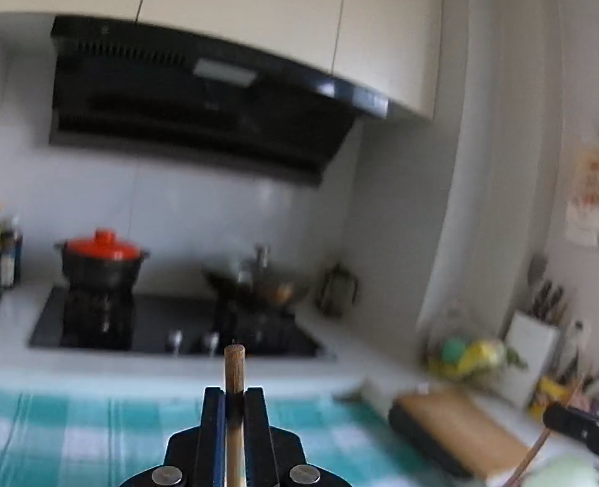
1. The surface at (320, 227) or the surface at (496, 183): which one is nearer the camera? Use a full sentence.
Depth-wise, of the surface at (320, 227) and the surface at (496, 183), the nearer is the surface at (496, 183).
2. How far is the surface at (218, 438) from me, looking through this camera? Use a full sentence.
The surface at (218, 438) lies at roughly 8.5 cm from the camera.
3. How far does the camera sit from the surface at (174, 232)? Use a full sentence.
The photo places the surface at (174, 232) at a depth of 120.6 cm.
